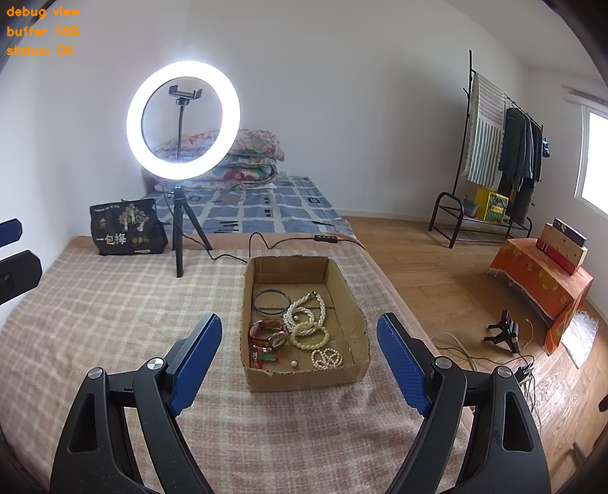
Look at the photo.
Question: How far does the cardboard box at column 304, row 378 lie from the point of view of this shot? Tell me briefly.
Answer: It's 255 mm away.

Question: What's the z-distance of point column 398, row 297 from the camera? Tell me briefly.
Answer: Its depth is about 508 mm.

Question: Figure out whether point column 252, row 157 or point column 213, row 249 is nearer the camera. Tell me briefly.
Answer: Point column 213, row 249.

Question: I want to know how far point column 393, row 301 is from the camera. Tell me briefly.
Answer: That's 441 mm.

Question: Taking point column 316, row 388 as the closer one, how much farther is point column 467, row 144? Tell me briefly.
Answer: Point column 467, row 144 sits 1062 mm further back.

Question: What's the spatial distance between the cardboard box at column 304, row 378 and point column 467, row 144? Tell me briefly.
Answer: The distance is about 1982 mm.

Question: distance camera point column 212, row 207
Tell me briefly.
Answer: Estimated at 933 mm.

